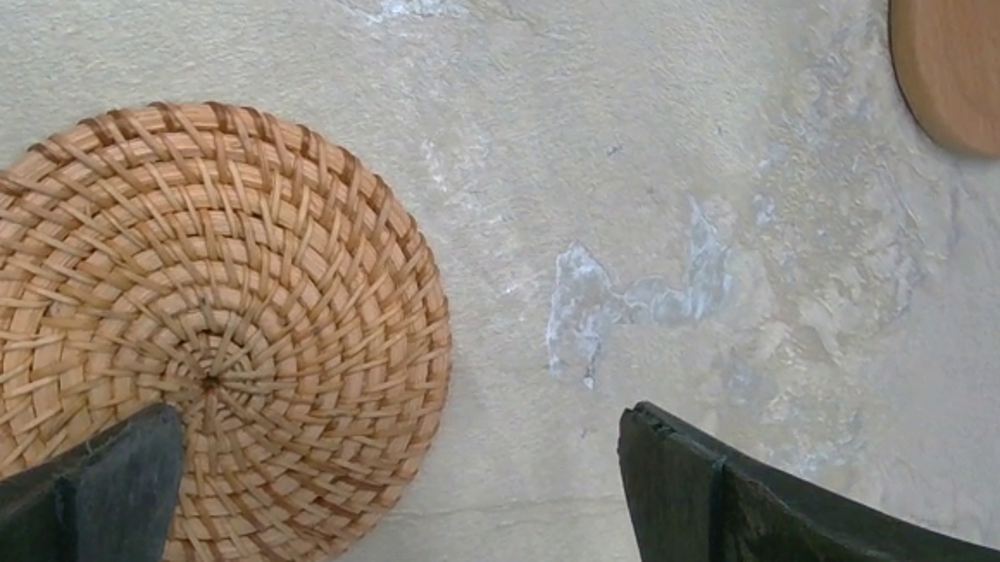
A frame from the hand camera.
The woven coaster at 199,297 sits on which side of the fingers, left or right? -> Left, as far as I can tell.
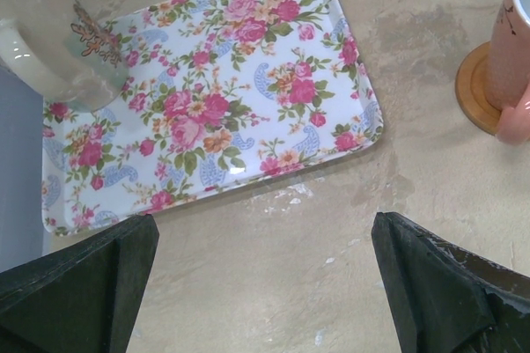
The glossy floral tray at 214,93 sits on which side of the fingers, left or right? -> Left, as far as I can tell.
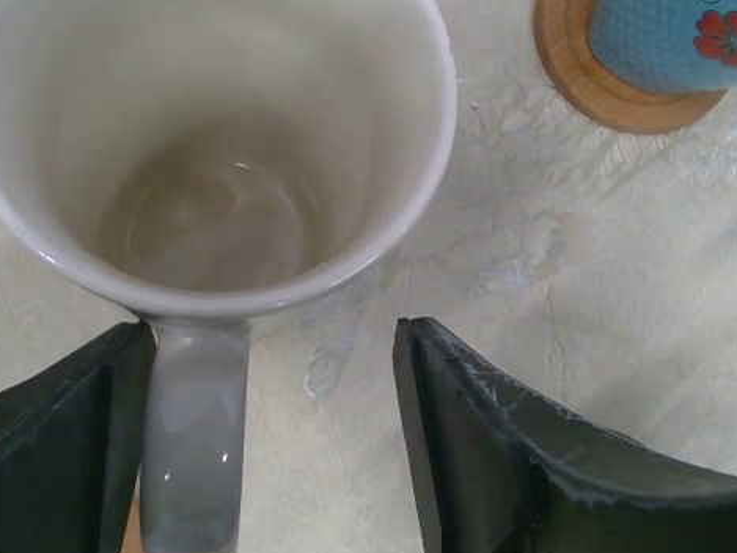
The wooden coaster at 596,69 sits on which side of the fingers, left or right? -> Right, as far as I can tell.
